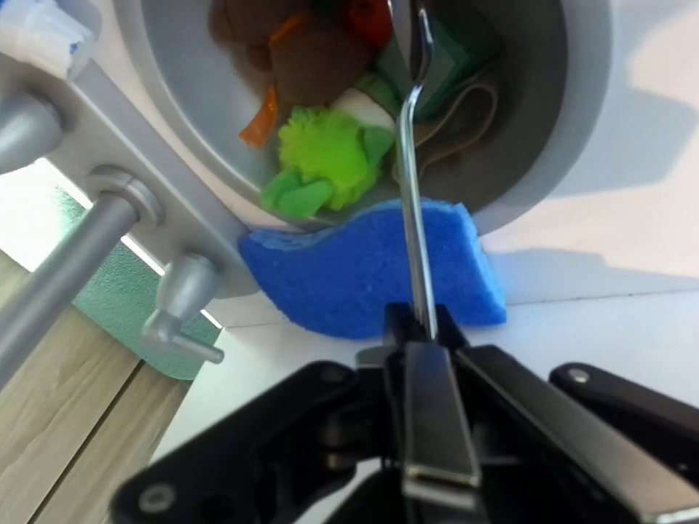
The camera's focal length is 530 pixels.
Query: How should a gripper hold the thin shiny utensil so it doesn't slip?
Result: Grip its handle firmly and keep it steady so it doesn't twist in the jaws.
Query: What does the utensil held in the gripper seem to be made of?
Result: It seems to be made of shiny metal.
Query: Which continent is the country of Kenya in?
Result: Kenya is in Africa.
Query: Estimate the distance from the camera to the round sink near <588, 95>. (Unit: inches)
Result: 5.9
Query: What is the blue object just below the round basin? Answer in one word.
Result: Sponge
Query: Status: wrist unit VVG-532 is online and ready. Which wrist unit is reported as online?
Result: The wrist unit reported as online is VVG-532.
